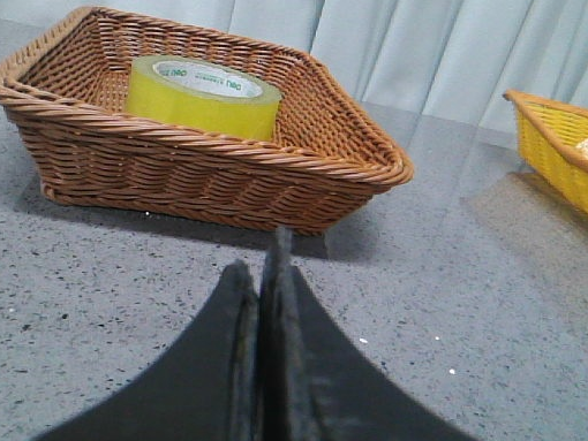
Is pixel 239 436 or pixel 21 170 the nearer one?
pixel 239 436

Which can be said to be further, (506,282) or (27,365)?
(506,282)

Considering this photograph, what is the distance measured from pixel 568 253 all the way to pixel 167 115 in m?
0.331

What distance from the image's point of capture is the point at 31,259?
0.268 meters

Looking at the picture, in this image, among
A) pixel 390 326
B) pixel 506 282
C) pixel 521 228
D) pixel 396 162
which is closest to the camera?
pixel 390 326

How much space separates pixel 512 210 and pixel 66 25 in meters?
0.419

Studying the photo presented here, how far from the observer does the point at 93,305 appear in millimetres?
251

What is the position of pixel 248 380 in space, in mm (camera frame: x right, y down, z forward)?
(-7, 23, 84)

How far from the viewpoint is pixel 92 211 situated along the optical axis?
320mm

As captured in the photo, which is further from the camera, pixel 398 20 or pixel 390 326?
pixel 398 20

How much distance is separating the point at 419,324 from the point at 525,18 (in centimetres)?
64.5

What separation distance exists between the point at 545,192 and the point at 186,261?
17.67 inches

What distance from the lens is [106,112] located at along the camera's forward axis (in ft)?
0.899

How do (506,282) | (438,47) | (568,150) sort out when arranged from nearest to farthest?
1. (506,282)
2. (568,150)
3. (438,47)

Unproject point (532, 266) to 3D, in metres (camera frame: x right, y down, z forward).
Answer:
(0.172, 0.033, 0.425)

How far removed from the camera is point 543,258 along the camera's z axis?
1.459 ft

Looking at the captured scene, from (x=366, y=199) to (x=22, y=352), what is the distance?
199mm

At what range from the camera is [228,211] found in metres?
0.331

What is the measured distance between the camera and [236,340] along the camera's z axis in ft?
0.275

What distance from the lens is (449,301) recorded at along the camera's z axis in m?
0.344

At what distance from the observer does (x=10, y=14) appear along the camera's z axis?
68.4 centimetres

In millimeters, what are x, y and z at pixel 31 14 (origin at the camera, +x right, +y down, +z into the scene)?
(-332, -261, 689)

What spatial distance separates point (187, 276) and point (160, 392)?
22.5 cm
